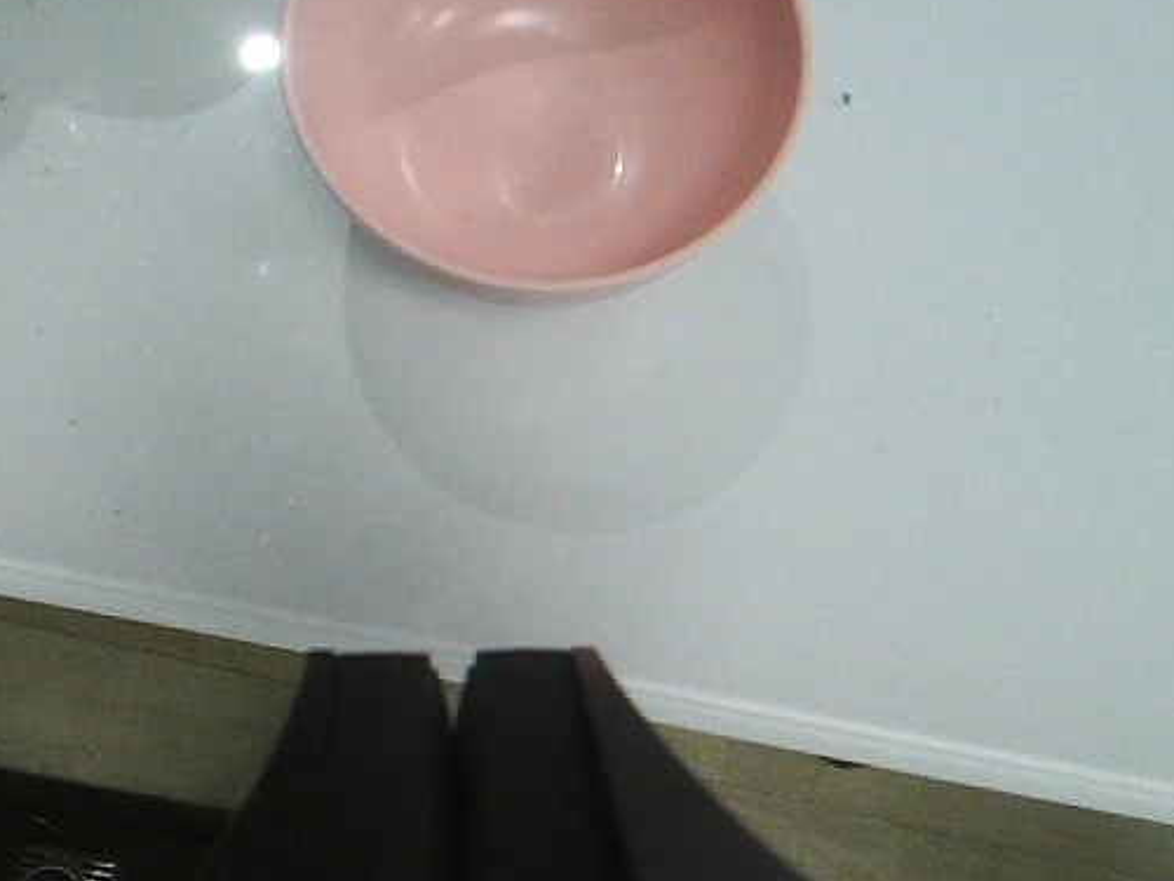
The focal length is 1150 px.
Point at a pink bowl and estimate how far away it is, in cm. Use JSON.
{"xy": [545, 83], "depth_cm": 33.8}
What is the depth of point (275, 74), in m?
0.352
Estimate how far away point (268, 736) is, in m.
1.063
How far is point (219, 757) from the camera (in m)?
1.060
